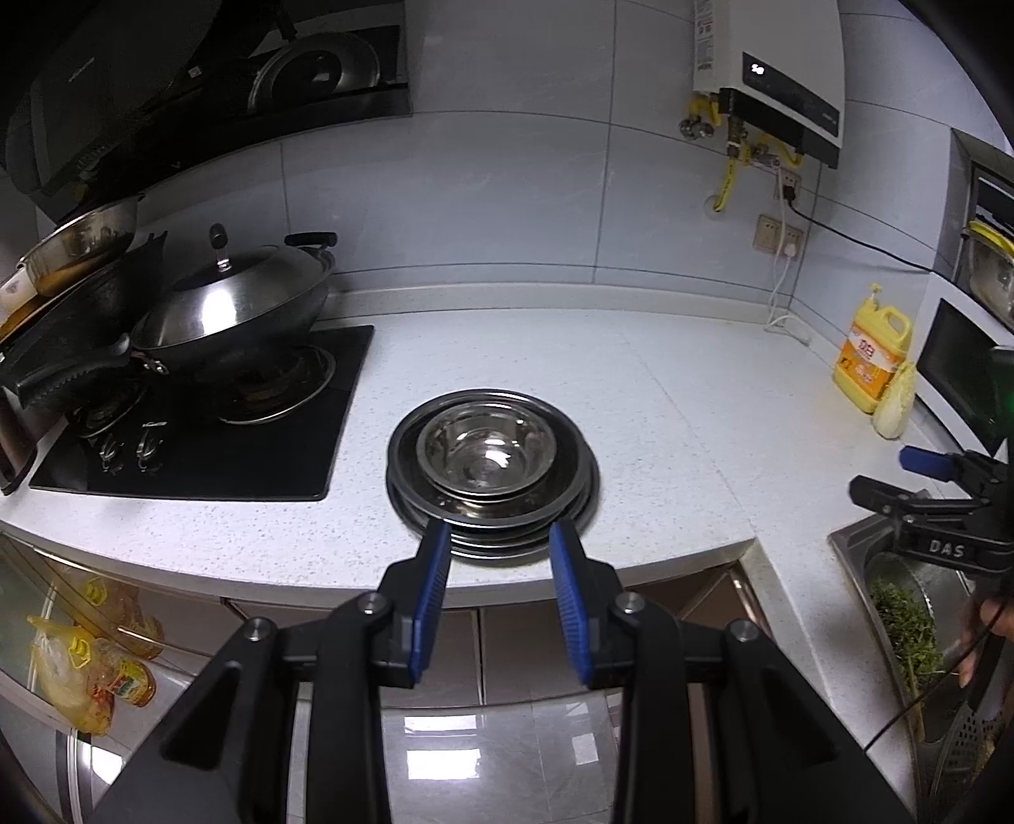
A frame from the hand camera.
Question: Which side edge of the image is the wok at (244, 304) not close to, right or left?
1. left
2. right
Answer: 2

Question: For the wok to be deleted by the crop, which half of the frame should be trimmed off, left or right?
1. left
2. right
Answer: 1

